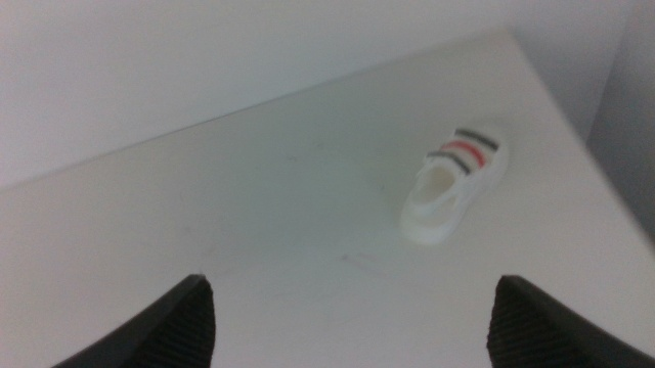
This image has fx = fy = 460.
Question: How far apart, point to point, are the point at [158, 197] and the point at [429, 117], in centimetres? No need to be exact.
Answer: 32 cm

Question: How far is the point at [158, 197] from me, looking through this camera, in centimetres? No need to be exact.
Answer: 54 cm

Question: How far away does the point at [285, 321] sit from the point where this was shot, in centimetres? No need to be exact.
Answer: 41 cm

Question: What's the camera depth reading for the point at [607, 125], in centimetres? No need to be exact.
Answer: 67 cm

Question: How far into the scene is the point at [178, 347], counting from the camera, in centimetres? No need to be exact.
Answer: 9 cm

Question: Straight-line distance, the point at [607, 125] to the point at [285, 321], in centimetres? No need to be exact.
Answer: 55 cm

